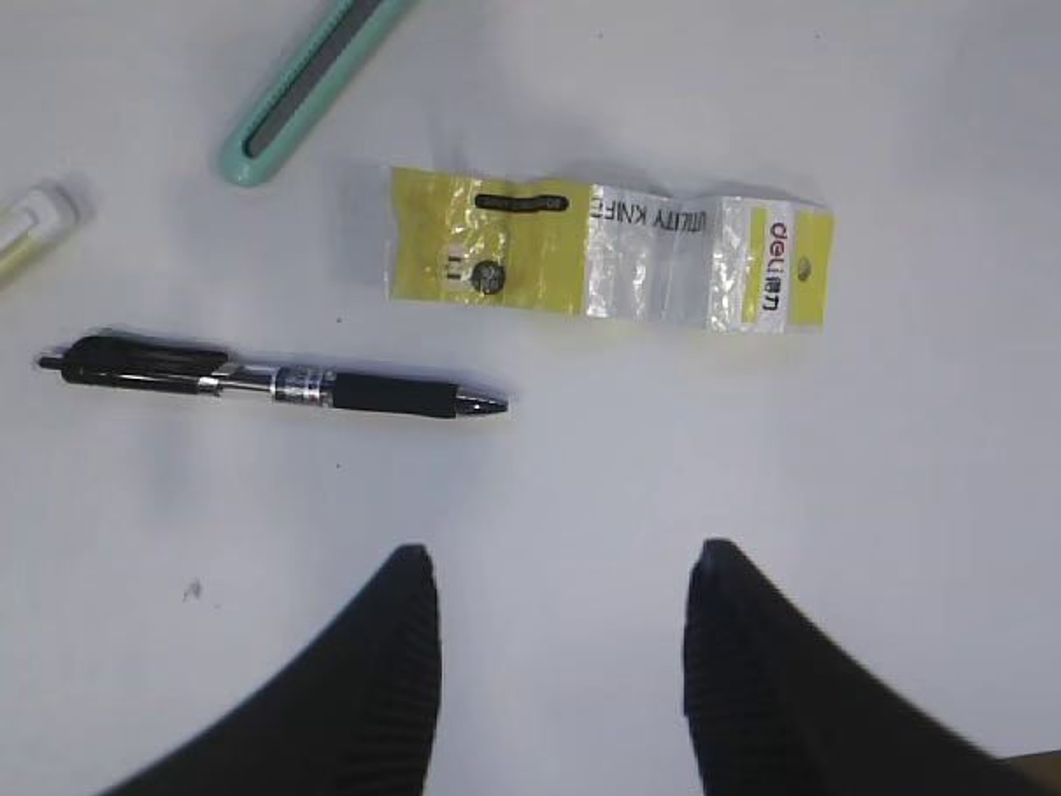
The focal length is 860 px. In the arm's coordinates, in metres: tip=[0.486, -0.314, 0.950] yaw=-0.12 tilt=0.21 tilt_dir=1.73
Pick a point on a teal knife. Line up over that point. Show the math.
Teal knife: at (353, 30)
Spot straight below the gripper: (575, 361)
Gap right in the image ≈ -0.066 m
Gap up in the image ≈ 0.098 m
Image right, in the arm's axes = (cos(yaw), sin(yaw)) = (cos(-0.12), sin(-0.12)) = (0.993, -0.120)
Image up, in the arm's axes = (-sin(yaw), cos(yaw)) = (0.120, 0.993)
Move = gap right × image right + gap up × image up = -0.066 × (0.993, -0.120) + 0.098 × (0.120, 0.993) = (-0.054, 0.105) m
Target = tip + move = (0.486, -0.314) + (-0.054, 0.105) = (0.432, -0.209) m
Distance to move = √((-0.054)² + 0.105²) = 0.118 m
Already lined up (within 0.02 m)? 0.118 ≥ 0.02, so no
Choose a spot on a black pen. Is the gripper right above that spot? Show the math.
Black pen: at (111, 360)
Spot straight below the gripper: (575, 361)
Gap right in the image ≈ -0.143 m
Gap up in the image ≈ 0.001 m
Image right, in the arm's axes = (cos(yaw), sin(yaw)) = (cos(-0.12), sin(-0.12)) = (0.993, -0.120)
Image up, in the arm's axes = (-sin(yaw), cos(yaw)) = (0.120, 0.993)
Move = gap right × image right + gap up × image up = -0.143 × (0.993, -0.120) + 0.001 × (0.120, 0.993) = (-0.142, 0.018) m
Target = tip + move = (0.486, -0.314) + (-0.142, 0.018) = (0.344, -0.296) m
Distance to move = √((-0.142)² + 0.018²) = 0.143 m
Lined up (within 0.02 m)? 0.143 ≥ 0.02, so no
